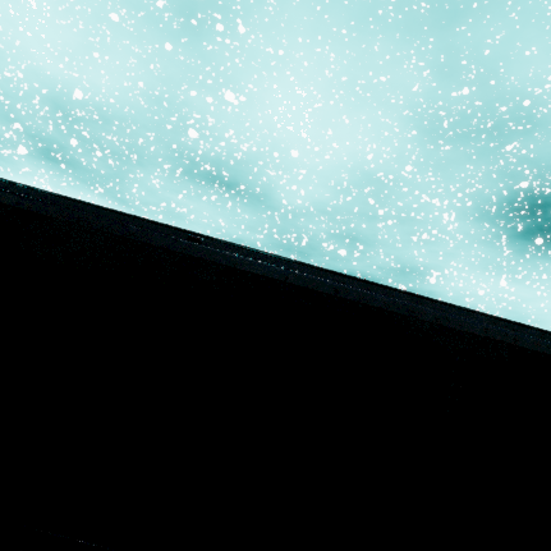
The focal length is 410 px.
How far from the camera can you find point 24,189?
3907mm

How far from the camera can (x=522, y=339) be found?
379 centimetres

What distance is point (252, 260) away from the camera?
3822 millimetres

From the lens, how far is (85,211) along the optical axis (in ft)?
12.8

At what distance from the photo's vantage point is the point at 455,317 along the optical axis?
3.81 m

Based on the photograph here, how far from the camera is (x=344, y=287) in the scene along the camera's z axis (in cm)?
381

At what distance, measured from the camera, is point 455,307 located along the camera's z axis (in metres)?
3.88

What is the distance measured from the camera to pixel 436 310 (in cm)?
386

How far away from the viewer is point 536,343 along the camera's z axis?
3794 millimetres
